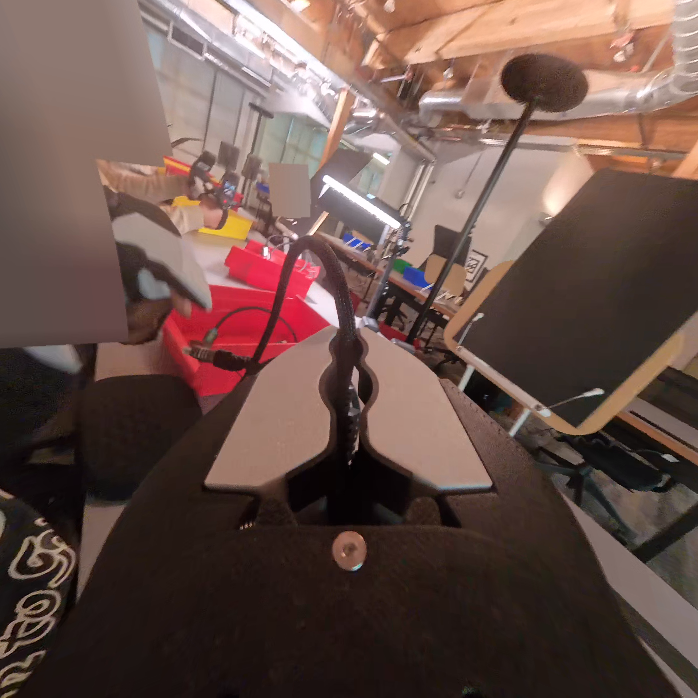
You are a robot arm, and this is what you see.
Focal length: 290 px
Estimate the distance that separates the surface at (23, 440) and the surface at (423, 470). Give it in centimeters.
33.4 cm
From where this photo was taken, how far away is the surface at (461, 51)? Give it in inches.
131.3 in
